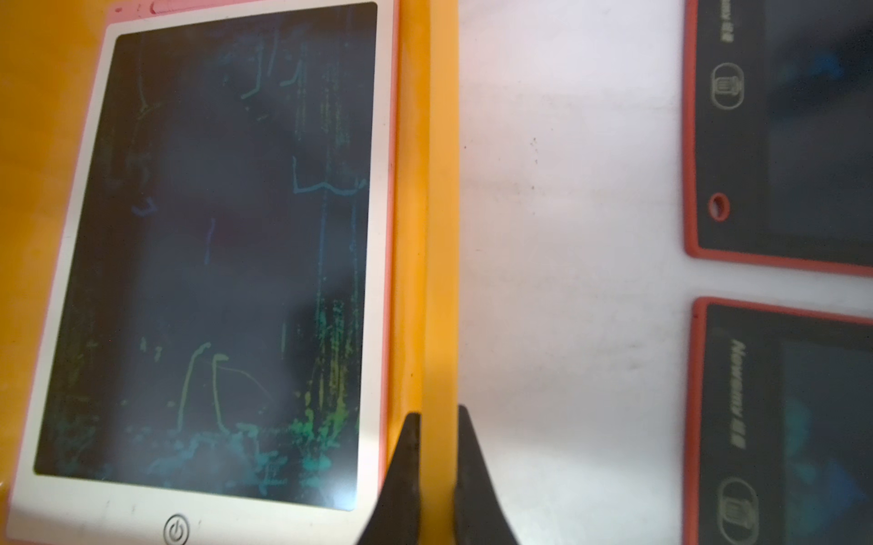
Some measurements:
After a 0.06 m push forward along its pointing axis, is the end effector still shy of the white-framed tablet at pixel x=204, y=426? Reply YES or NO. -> NO.
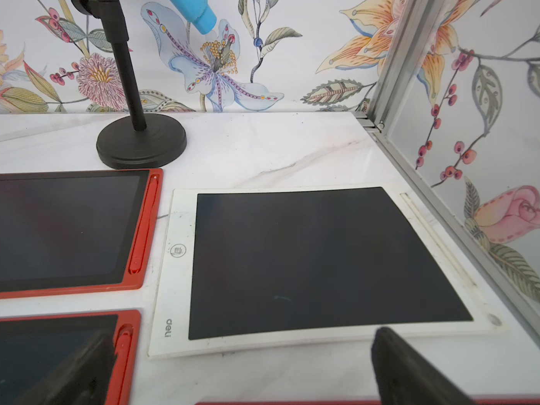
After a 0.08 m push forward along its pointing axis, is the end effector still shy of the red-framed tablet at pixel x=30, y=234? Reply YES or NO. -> YES.
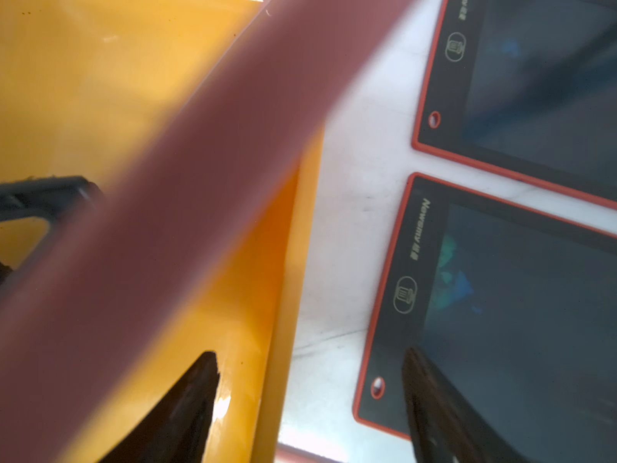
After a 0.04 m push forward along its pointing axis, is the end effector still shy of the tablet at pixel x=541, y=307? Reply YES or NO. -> YES.
